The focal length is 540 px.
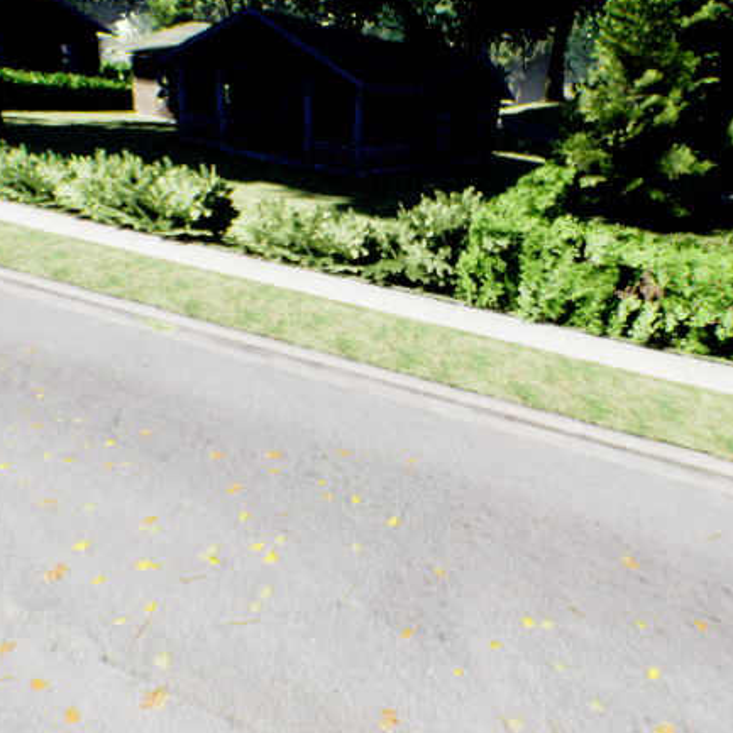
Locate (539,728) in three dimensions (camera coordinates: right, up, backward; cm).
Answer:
(114, -234, -361)

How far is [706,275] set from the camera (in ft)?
26.7

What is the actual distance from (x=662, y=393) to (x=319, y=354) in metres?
4.97

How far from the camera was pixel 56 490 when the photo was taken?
17.5 feet

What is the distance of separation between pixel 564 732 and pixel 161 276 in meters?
9.02

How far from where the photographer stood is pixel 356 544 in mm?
4909

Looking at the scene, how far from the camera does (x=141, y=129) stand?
29.2m

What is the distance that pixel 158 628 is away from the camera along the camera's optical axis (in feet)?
13.7

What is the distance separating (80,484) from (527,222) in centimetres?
767

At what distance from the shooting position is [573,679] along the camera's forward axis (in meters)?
3.90

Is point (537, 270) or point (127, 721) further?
point (537, 270)

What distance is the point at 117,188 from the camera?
40.4 feet

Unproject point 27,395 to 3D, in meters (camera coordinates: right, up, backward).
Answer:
(-3.81, -0.29, -6.66)

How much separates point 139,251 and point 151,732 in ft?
30.8

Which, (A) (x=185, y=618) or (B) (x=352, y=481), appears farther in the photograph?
(B) (x=352, y=481)

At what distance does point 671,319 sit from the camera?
8475 mm

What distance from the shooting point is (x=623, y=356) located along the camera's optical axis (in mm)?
8495

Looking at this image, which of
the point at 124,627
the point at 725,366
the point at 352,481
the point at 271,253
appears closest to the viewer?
the point at 124,627

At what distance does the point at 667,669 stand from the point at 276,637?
288 centimetres

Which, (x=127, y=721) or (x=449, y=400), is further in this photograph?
(x=449, y=400)

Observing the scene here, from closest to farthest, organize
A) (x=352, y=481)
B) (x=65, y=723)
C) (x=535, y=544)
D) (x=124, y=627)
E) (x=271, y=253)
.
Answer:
(x=65, y=723) → (x=124, y=627) → (x=535, y=544) → (x=352, y=481) → (x=271, y=253)

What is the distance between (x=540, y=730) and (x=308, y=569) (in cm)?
204

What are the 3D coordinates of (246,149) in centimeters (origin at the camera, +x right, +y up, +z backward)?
(-557, 1029, -2556)
